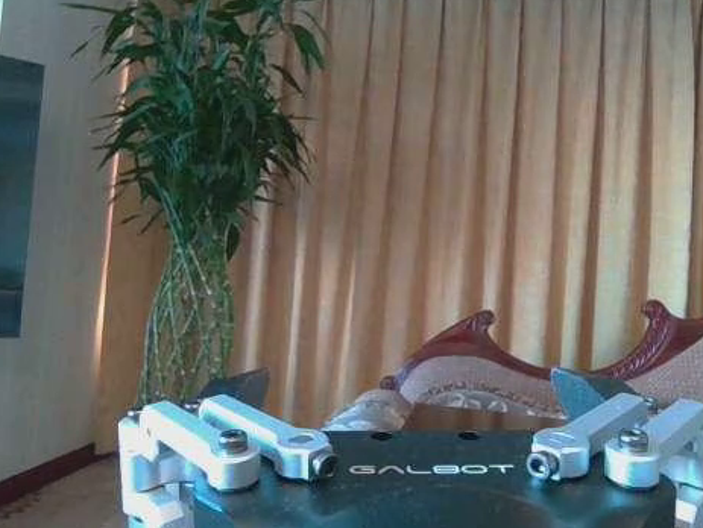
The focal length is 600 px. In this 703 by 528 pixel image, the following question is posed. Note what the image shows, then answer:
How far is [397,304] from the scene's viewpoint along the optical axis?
8.759 feet

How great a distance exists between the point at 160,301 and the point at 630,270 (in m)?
1.870

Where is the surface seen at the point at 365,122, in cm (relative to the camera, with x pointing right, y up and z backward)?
(6.6, 65.3, -272.3)

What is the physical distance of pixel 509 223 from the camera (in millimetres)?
2574

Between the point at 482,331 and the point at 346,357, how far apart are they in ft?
2.732

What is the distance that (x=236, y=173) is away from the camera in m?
2.094

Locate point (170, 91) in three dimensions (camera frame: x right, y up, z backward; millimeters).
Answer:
(-610, 585, -2032)

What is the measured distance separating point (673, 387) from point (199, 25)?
2.012 meters

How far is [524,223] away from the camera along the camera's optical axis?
2.557 metres

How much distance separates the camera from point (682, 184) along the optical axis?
2.389m

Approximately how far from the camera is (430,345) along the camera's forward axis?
2099 millimetres

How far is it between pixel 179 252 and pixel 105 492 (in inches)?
47.21

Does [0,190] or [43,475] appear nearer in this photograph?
[0,190]

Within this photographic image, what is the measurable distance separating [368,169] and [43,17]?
4.788 feet

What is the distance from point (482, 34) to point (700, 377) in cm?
168.3

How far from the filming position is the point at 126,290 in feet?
9.552

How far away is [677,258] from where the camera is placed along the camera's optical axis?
2379 millimetres

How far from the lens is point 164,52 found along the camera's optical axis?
2026 millimetres

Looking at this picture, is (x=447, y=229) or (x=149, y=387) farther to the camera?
(x=447, y=229)

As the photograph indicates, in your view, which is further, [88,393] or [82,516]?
[88,393]

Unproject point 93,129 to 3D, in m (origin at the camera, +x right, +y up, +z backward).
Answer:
(-1.158, 0.607, -2.719)
